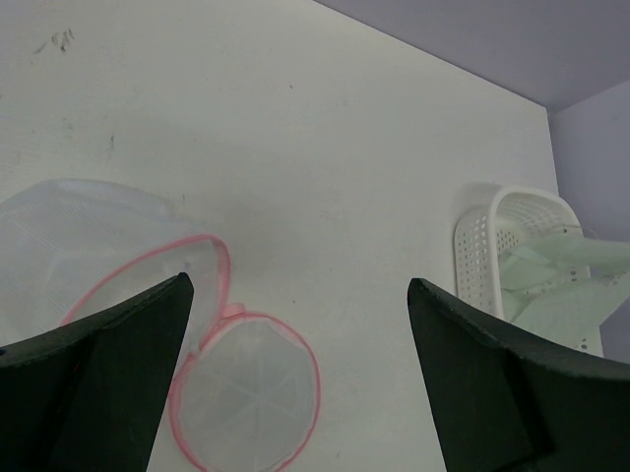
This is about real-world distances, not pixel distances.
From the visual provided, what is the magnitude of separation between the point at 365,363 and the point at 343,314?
2.67 inches

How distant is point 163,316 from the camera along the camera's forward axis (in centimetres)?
12.4

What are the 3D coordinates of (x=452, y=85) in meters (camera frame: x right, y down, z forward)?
(0.239, -0.265, 0.660)

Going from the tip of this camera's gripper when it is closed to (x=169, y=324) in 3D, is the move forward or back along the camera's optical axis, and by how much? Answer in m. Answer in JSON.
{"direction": "back", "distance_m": 0.021}

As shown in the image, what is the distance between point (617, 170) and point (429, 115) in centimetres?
41.7

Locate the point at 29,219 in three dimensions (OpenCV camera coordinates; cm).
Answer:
(-24.5, -1.6, 32.8)

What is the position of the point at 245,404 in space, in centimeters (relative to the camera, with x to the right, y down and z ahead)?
(-6.9, 16.8, 38.8)

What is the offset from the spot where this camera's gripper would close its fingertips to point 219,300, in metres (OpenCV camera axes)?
(-0.090, 0.045, 0.242)

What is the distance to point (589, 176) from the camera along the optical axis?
0.770m

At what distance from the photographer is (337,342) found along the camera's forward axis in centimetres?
45.8

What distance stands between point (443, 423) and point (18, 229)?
363 millimetres

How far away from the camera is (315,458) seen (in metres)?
0.419

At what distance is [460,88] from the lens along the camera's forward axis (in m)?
0.670

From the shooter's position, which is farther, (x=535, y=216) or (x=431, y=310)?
(x=535, y=216)

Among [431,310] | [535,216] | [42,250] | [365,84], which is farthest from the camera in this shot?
[535,216]

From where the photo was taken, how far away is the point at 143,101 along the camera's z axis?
39.5 centimetres

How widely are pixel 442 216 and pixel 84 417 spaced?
56.9cm

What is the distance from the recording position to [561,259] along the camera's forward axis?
63.2 cm

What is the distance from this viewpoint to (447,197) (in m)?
0.603

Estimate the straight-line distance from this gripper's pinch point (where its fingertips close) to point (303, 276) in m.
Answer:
0.304

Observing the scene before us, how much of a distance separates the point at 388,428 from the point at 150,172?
1.328 feet

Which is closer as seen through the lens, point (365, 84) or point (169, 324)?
point (169, 324)

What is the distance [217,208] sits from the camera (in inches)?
16.29

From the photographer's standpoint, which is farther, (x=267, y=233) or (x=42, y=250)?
(x=267, y=233)

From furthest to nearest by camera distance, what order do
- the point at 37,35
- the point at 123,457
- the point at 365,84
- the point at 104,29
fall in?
the point at 365,84 > the point at 104,29 > the point at 37,35 > the point at 123,457

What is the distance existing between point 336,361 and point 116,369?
1.255 feet

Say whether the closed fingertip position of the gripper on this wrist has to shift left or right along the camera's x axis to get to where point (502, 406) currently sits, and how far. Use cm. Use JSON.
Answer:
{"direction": "right", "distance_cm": 4.3}
